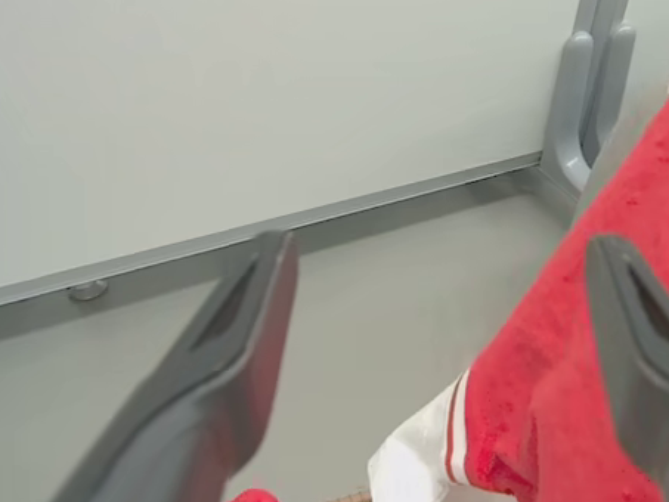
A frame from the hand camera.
Q: How far from the spot at pixel <319, 334> is the spot at pixel <139, 313>?
Options: 31.6 cm | 52.3 cm | 19.0 cm
A: 19.0 cm
Q: Looking at this photo, what's the depth of the spot at pixel <154, 487>?
Options: 7.1 cm | 3.2 cm
A: 7.1 cm
Q: How long would a straight line from the spot at pixel <496, 250> to the spot at pixel <649, 371> be?
Options: 828.8 cm | 175.1 cm | 381.0 cm | 80.5 cm
A: 80.5 cm
Q: Check: the spot at pixel <235, 362> nearer than 5 cm to camera?
Options: Yes | No
A: No
Q: Ranking the spot at pixel <649, 371> and the spot at pixel <139, 313> by distance from the camera, which comes out farther?
Options: the spot at pixel <649, 371> | the spot at pixel <139, 313>
A: the spot at pixel <139, 313>
Q: Can you tell how far the spot at pixel <319, 334> is from the camera?
Options: 75.9 cm | 143.0 cm
A: 75.9 cm
Q: Let me check the distance from the spot at pixel <235, 362> to the spot at pixel <496, 95>.
Options: 50.8 cm | 77.7 cm
A: 77.7 cm
